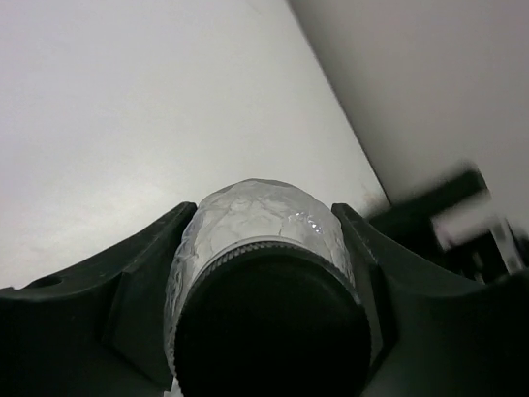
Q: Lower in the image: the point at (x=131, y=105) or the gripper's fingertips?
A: the gripper's fingertips
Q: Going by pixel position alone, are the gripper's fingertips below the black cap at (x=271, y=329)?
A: no
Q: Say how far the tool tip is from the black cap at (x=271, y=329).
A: 6.8 centimeters
